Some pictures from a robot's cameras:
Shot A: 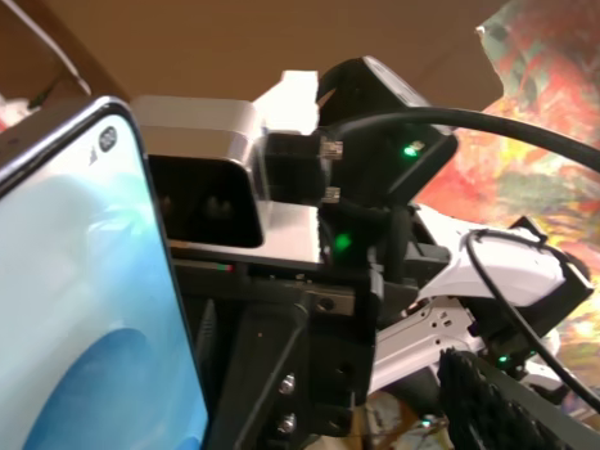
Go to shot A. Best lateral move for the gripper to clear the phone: right.
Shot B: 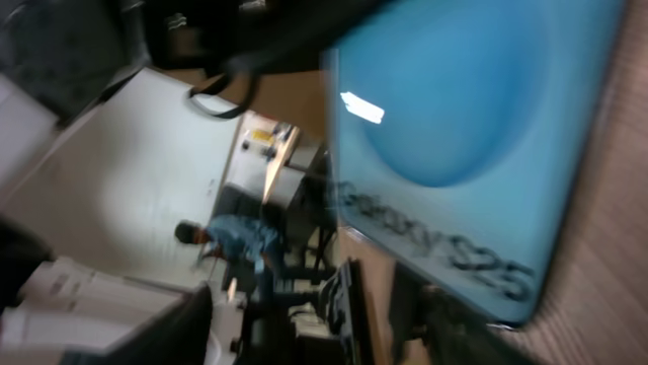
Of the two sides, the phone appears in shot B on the right.
